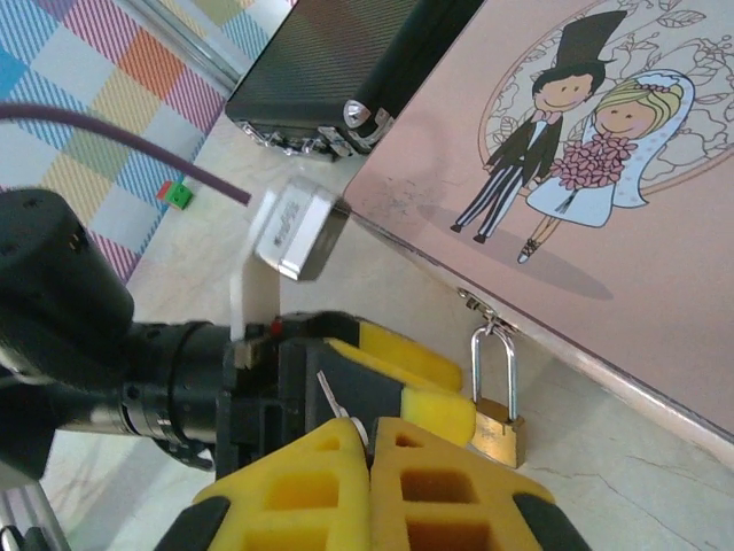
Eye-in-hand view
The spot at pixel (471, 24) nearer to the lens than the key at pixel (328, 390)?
no
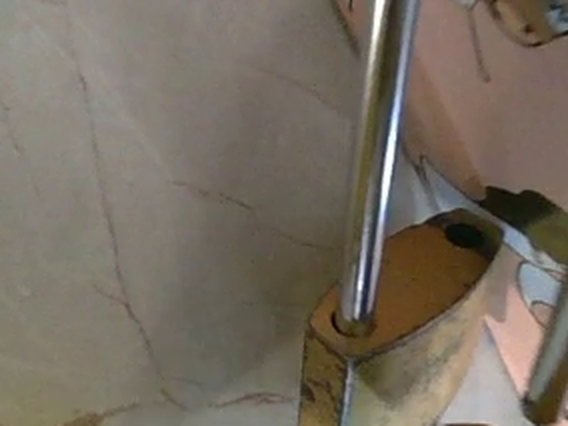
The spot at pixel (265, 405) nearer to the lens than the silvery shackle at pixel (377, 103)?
no
